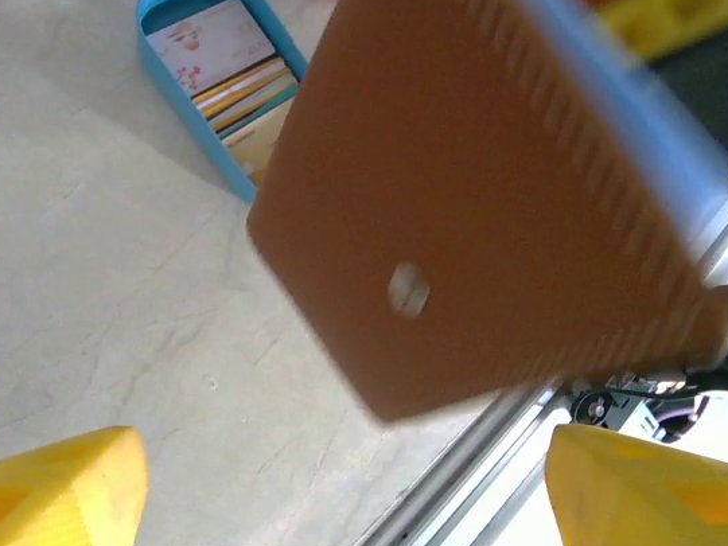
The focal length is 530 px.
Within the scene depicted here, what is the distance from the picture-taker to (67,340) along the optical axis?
0.345 m

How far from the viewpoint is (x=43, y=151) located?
0.355 m

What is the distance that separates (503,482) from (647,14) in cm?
43.6

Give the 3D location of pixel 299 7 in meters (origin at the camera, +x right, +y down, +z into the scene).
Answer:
(-0.057, -0.236, 0.457)

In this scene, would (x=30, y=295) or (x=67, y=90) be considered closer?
(x=30, y=295)

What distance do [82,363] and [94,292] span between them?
0.048 metres

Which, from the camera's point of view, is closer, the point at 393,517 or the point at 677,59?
the point at 677,59

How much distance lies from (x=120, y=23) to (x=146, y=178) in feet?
0.412

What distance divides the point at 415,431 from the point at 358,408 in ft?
0.178

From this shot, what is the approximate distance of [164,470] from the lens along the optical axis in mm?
358

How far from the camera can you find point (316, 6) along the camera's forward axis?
1.524ft

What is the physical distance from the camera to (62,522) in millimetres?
67

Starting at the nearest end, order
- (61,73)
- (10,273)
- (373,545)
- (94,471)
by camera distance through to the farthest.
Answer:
1. (94,471)
2. (10,273)
3. (61,73)
4. (373,545)

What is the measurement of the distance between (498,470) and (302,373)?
0.651 feet

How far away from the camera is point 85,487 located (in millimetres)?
72

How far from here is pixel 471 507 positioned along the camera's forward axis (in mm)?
452

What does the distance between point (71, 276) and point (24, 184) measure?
71 mm

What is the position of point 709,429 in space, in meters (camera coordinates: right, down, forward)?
(0.370, 0.168, 0.584)

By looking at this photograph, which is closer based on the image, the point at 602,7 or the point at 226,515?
the point at 602,7

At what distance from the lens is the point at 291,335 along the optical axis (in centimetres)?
40.9

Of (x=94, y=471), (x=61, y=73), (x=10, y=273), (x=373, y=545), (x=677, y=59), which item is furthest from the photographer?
(x=373, y=545)

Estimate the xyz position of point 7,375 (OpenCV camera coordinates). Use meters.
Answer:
(-0.228, 0.066, 0.328)

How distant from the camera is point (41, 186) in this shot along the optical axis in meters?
0.351
